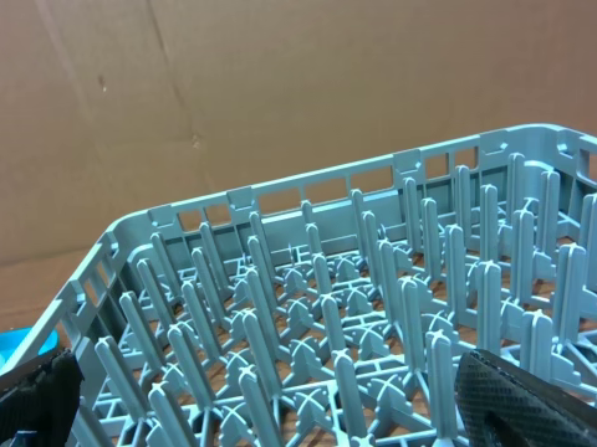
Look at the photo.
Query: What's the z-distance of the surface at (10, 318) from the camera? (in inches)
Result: 19.7
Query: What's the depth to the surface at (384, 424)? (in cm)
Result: 28.1
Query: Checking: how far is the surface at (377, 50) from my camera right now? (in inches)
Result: 21.1
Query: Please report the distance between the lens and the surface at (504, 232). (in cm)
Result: 42.1
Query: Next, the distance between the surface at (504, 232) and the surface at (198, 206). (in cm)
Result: 32.1
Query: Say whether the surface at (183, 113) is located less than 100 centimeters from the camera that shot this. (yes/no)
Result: yes
